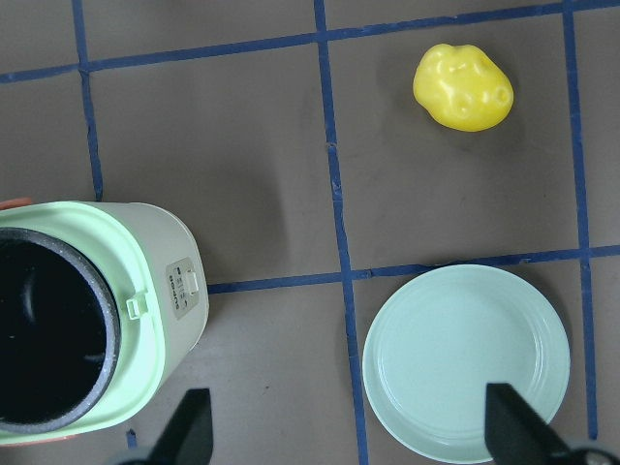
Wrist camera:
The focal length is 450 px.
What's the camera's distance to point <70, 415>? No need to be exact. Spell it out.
Two hundred ninety millimetres.
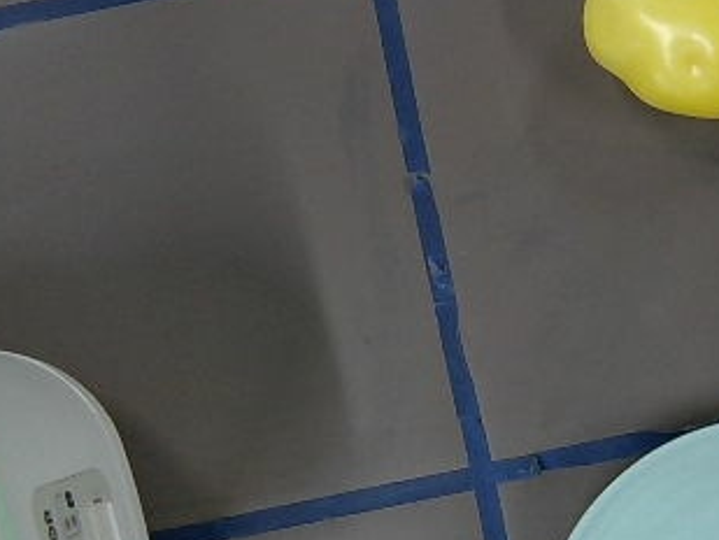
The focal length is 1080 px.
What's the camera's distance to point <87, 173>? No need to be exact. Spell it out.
Five hundred one millimetres.
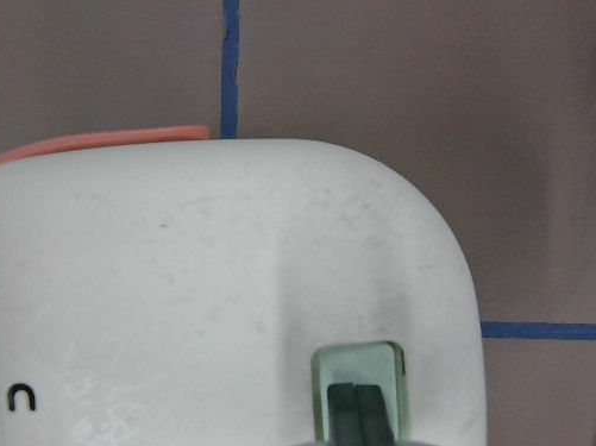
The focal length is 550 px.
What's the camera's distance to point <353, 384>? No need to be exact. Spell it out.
One hundred fifty-one millimetres.
